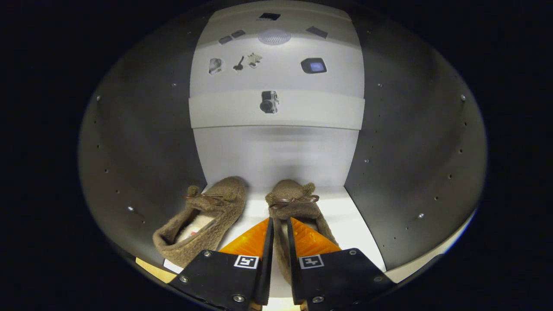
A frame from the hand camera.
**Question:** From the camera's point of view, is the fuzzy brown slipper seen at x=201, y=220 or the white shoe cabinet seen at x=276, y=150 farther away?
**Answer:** the white shoe cabinet

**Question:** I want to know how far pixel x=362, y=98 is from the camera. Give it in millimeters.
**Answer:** around 211 mm

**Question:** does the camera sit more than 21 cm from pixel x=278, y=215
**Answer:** no

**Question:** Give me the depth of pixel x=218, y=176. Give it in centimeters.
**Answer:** around 30 cm

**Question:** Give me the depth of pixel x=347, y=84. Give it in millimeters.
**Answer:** around 201 mm

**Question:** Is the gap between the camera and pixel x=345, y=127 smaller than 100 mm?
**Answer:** no

